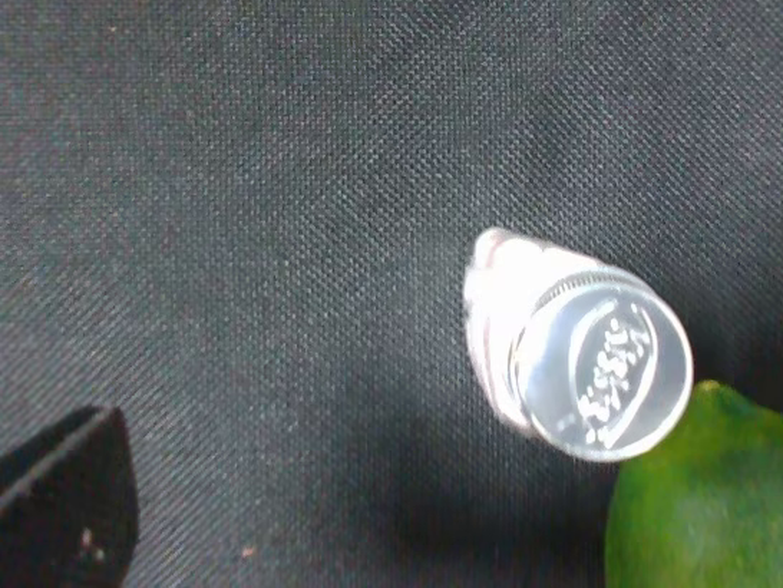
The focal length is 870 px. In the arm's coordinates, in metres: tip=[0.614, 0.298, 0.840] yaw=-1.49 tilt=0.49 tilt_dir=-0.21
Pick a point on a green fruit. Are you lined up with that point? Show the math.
Green fruit: pixel (737, 502)
Where the gripper would land: (424, 392)
Error right in the image ≈ 0.053 m
Error up in the image ≈ -0.015 m
Image right, in the arm's axes = (cos(yaw), sin(yaw)) = (cos(-1.49), sin(-1.49)) = (0.081, -0.997)
Image up, in the arm's axes = (-sin(yaw), cos(yaw)) = (0.997, 0.081)
Move = error right · image right + error up · image up = 0.053 · (0.081, -0.997) + (-0.015) · (0.997, 0.081) = (-0.011, -0.054) m
Target = tip + move = (0.614, 0.298) + (-0.011, -0.054) = (0.603, 0.244) m
Distance to move = √((-0.011)² + (-0.054)²) = 0.055 m
Lined up (within 0.02 m)? 0.055 ≥ 0.02, so no
